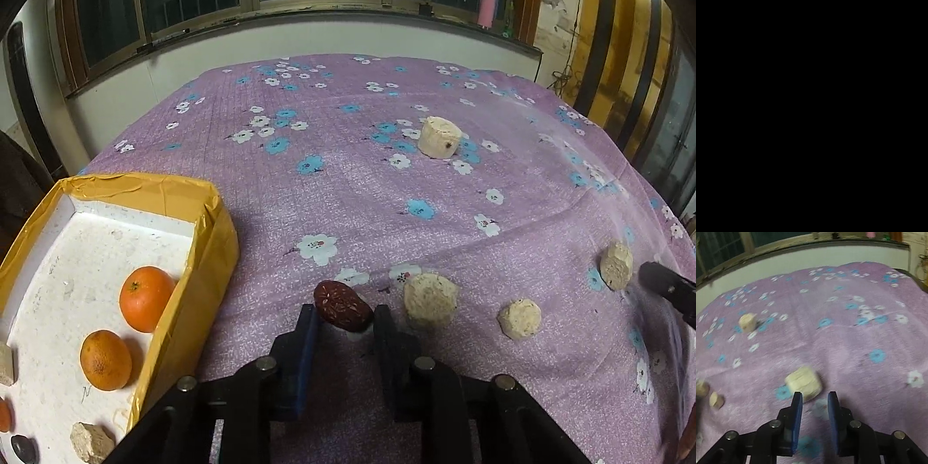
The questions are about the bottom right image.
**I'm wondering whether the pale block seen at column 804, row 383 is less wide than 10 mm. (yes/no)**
No.

